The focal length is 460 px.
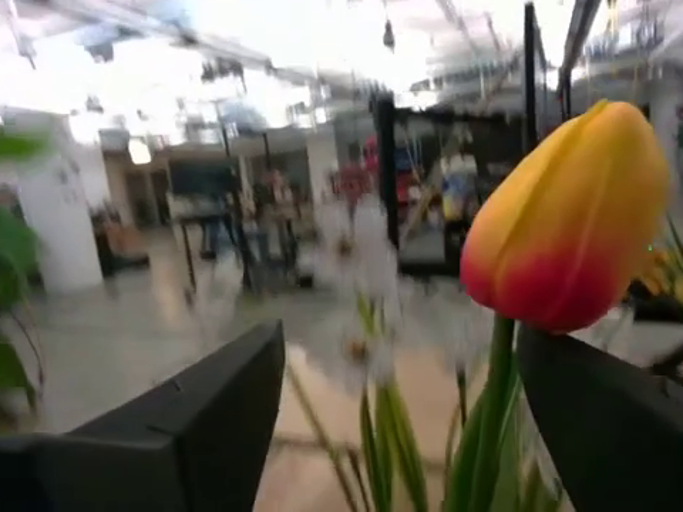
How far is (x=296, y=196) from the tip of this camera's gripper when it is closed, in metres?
4.73

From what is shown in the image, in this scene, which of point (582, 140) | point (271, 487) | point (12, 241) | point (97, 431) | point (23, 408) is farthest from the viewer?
point (23, 408)

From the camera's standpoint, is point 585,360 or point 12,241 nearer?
point 585,360

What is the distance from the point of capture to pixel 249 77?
4.55 m

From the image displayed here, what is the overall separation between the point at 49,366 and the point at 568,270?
408.4 cm

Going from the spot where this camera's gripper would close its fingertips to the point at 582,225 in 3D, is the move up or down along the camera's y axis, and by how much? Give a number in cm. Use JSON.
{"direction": "up", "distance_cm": 2.6}

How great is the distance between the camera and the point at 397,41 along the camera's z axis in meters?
4.21

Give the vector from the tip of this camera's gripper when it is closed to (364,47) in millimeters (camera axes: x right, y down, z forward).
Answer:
(205, -1943, 4144)

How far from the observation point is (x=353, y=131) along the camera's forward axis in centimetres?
461.3

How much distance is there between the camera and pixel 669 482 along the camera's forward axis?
59 millimetres

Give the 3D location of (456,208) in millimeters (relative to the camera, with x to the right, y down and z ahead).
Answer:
(372, -154, 1481)

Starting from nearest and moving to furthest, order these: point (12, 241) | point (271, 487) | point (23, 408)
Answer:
1. point (12, 241)
2. point (271, 487)
3. point (23, 408)

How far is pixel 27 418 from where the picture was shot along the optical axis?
8.781 feet

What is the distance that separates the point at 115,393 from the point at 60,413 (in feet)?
1.00

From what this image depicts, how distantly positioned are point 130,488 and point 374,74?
4.65 m

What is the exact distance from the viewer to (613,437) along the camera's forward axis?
0.07 m

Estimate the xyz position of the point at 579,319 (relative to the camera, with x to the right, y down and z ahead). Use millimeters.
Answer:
(50, 13, 94)

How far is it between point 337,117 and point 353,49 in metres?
0.65

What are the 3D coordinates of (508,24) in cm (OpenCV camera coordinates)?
(148.1, -204.7, 401.1)

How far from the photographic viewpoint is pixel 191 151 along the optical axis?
15.480 ft

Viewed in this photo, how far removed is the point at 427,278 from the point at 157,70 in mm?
4298

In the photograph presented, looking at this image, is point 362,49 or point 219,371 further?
point 362,49

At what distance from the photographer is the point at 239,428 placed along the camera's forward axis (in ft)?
0.26

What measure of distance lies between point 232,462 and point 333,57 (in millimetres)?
4633

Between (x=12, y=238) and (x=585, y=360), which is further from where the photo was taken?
(x=12, y=238)

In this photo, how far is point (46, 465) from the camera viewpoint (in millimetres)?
37

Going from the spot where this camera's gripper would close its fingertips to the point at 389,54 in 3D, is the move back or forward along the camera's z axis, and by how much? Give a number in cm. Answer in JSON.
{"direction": "forward", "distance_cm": 415.2}
